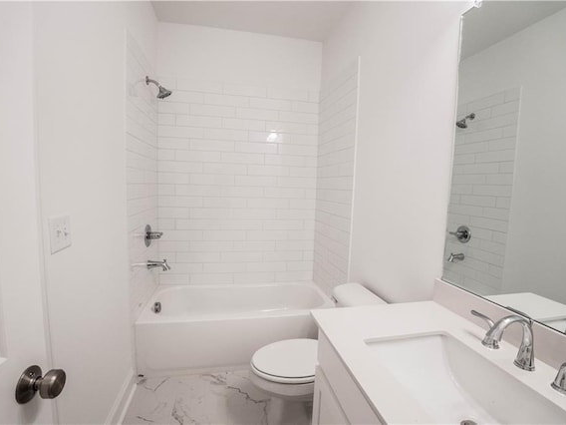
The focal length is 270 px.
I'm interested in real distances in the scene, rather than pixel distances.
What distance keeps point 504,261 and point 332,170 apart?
1.43 metres

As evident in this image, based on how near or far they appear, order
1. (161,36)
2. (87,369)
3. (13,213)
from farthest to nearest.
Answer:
(161,36) → (87,369) → (13,213)

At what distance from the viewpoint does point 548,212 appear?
2.64ft

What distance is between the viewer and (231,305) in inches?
97.0

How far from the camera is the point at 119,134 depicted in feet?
4.86

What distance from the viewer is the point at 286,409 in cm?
156

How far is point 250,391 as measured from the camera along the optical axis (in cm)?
177

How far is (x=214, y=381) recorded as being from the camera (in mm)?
1857

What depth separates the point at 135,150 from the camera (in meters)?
1.74

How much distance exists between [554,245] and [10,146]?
4.31 feet

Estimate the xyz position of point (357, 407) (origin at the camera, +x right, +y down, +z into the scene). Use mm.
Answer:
(196, 515, 712)

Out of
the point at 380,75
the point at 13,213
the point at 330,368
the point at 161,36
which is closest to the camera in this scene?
the point at 13,213

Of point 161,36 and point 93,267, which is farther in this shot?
point 161,36

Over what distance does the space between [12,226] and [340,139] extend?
1945 mm

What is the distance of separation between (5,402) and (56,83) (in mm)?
940

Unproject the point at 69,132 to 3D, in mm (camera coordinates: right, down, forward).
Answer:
(-791, -297, 993)

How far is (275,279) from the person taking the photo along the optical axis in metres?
2.59

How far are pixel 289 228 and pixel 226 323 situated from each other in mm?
1021

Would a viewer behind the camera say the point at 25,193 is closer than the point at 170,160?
Yes

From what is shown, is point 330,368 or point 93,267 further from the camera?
point 93,267

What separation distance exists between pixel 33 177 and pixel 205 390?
1789 millimetres

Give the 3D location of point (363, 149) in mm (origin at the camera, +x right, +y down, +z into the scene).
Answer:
(524, -414, 1765)

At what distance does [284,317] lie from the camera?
196 centimetres
